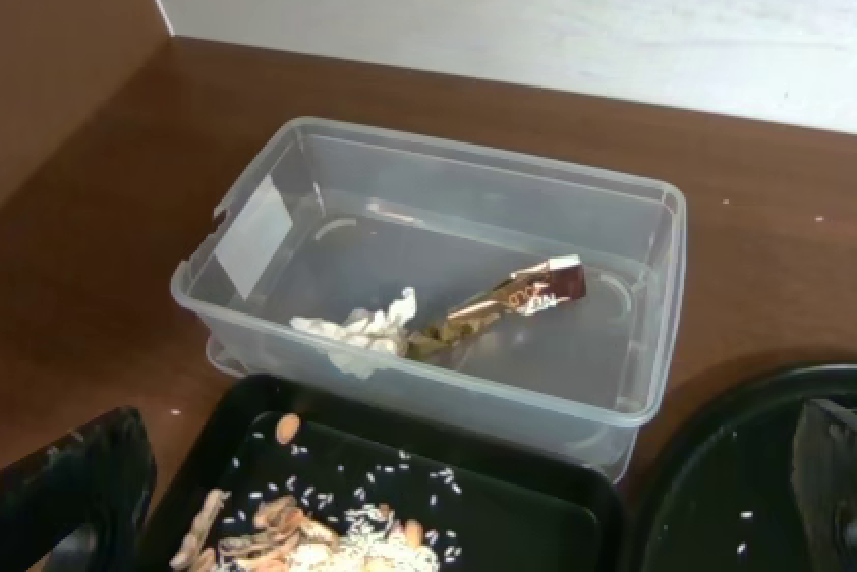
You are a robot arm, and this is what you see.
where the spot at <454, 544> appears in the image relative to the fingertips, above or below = below
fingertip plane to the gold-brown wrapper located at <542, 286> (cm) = 35.2
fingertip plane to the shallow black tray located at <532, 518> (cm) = 21.8
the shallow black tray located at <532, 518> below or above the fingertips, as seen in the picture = below
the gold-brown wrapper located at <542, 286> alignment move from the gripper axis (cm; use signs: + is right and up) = (4.9, -20.1)
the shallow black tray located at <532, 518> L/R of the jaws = right
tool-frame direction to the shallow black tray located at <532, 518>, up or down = down
